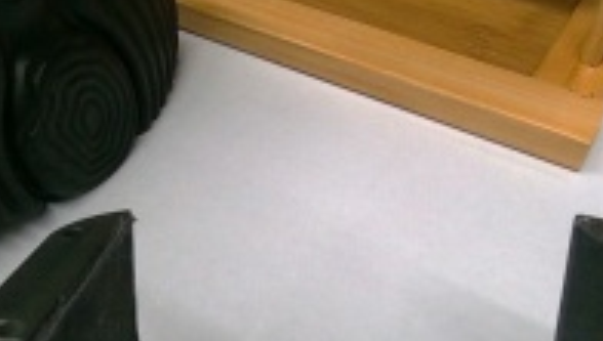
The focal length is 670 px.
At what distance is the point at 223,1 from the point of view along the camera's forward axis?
8.48 inches

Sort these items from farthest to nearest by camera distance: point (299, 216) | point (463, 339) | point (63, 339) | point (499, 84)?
1. point (499, 84)
2. point (299, 216)
3. point (463, 339)
4. point (63, 339)

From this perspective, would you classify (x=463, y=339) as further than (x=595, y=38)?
No

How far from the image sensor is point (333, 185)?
170mm

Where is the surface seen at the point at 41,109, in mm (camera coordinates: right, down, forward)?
(-58, -14, 148)

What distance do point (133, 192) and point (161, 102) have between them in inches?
1.32

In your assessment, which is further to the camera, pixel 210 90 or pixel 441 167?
pixel 210 90

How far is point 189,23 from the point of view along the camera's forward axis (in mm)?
216

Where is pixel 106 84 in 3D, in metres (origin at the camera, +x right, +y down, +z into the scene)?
(-0.048, -0.021, 0.164)

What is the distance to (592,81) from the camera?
188mm

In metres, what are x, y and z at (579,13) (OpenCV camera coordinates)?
(0.087, -0.049, 0.214)

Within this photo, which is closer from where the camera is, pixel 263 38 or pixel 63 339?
pixel 63 339

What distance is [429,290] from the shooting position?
5.82 inches

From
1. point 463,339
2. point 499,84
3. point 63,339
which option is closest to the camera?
point 63,339

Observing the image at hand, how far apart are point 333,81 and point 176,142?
0.050m

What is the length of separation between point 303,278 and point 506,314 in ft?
0.146

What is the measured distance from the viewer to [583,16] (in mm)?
212

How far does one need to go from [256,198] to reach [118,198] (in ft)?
0.115

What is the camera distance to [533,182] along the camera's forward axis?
0.171m

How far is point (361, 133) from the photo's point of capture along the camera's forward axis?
18.4 cm

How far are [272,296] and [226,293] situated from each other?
1.0 cm

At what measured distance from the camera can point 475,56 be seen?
202mm
